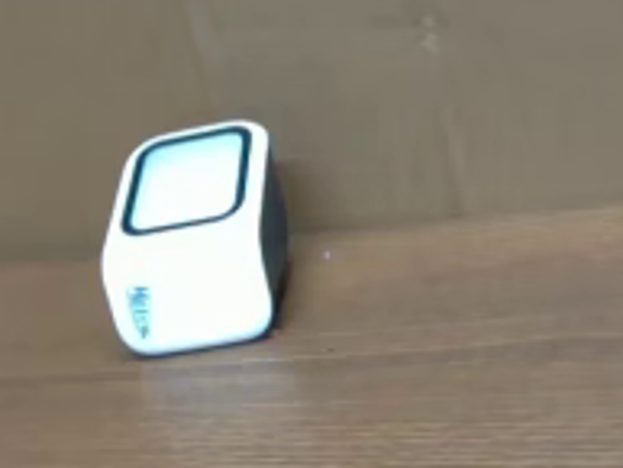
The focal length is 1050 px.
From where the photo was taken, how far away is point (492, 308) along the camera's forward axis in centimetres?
54.5

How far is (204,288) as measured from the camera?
1.846ft

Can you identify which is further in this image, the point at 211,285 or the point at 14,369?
the point at 14,369

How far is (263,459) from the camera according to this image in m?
0.467

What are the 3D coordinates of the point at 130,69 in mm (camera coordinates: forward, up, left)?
(699, 108, 119)

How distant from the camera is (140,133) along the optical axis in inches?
28.33

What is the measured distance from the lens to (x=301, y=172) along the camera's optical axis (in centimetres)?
69.3

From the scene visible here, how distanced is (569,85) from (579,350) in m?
0.187

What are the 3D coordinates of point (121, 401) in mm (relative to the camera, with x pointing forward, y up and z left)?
(548, -88, 99)

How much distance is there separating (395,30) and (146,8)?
16.3 cm

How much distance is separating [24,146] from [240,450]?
14.45 inches

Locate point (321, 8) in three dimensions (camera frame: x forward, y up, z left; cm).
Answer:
(63.7, 13.6, -0.6)

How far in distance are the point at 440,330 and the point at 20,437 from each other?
223 mm

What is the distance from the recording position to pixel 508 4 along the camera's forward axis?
60.0 centimetres

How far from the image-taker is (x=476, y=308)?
54.9 centimetres

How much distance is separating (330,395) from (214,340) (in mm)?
94

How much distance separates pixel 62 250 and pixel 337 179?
0.232m

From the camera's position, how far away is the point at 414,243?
2.131ft

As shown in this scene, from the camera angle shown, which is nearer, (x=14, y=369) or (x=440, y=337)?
(x=440, y=337)

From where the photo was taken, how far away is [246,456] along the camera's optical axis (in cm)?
47.3
